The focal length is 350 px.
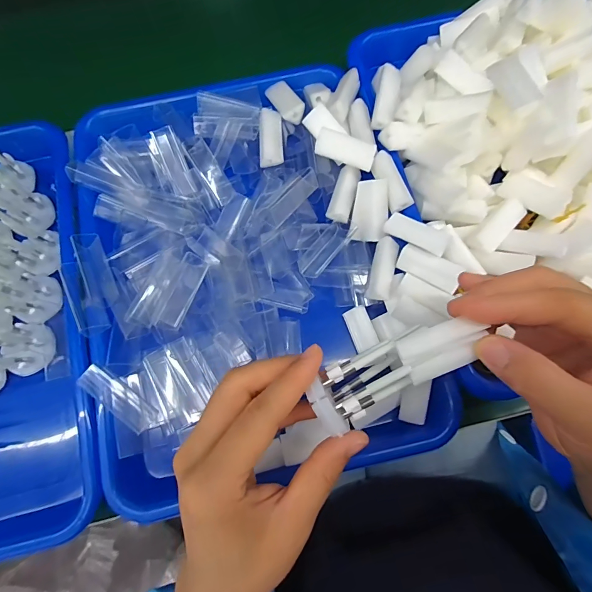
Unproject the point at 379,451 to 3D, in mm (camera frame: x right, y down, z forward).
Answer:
(59, 110, 249)

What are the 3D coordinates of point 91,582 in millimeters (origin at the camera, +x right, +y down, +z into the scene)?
(-356, 500, 614)

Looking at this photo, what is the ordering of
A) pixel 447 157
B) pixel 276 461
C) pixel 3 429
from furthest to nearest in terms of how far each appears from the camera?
pixel 3 429 → pixel 447 157 → pixel 276 461

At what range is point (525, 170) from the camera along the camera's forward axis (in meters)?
0.262

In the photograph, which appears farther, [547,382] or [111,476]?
[111,476]

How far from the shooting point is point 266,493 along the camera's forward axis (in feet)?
0.562

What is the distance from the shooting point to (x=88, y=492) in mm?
227

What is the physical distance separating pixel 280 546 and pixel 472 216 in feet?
0.800

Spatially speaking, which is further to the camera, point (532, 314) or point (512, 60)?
point (512, 60)

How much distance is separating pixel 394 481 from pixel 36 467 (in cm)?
33.8

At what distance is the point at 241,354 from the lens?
27.1 centimetres

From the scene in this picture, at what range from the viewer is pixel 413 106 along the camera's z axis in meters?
0.267

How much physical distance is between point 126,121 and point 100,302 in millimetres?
162

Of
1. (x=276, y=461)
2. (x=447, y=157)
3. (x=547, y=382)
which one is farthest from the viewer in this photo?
(x=447, y=157)

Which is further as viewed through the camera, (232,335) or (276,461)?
(232,335)

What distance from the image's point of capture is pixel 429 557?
276mm

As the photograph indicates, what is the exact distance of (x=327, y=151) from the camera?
0.880 ft

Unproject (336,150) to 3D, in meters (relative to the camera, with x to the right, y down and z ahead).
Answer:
(0.031, -0.111, 0.267)

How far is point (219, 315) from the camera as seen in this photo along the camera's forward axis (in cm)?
26.4

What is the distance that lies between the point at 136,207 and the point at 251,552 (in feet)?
0.831

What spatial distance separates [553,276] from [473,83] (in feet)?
0.562

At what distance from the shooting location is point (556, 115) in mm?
224

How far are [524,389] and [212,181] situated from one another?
256 mm
